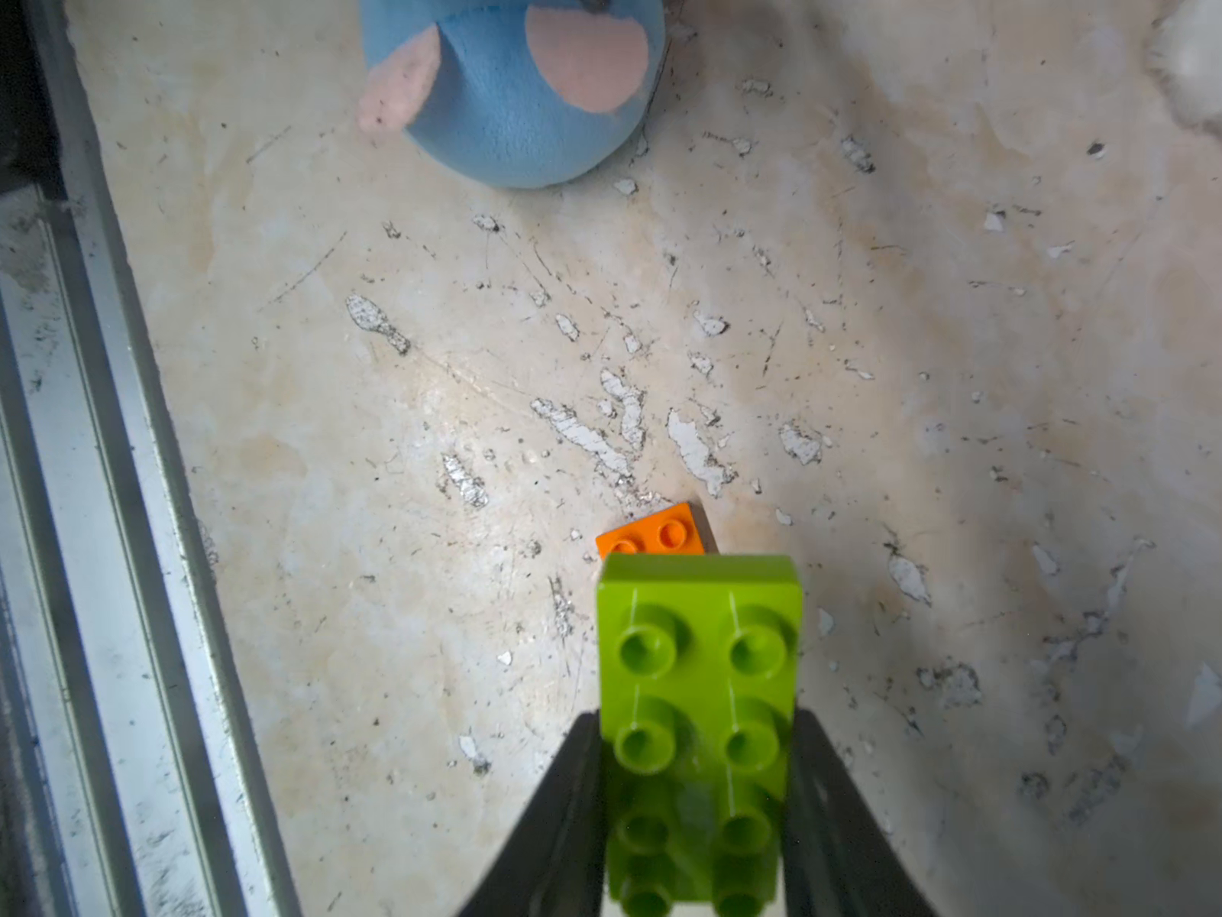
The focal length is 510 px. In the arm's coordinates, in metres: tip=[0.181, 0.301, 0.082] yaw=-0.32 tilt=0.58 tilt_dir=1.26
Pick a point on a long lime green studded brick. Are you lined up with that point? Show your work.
Long lime green studded brick: at (694, 619)
Spot straight below the gripper: (680, 740)
Offset right in the image ≈ 0.002 m
Offset up in the image ≈ 0.024 m
Image right, in the arm's axes = (cos(yaw), sin(yaw)) = (cos(-0.32), sin(-0.32)) = (0.949, -0.315)
Image up, in the arm's axes = (-sin(yaw), cos(yaw)) = (0.315, 0.949)
Move = offset right × image right + offset up × image up = 0.002 × (0.949, -0.315) + 0.024 × (0.315, 0.949) = (0.009, 0.022) m
Target = tip + move = (0.181, 0.301) + (0.009, 0.022) = (0.190, 0.323) m
Length of the move = √(0.009² + 0.022²) = 0.024 m
Lined up (within 0.02 m)? 0.024 ≥ 0.02, so no
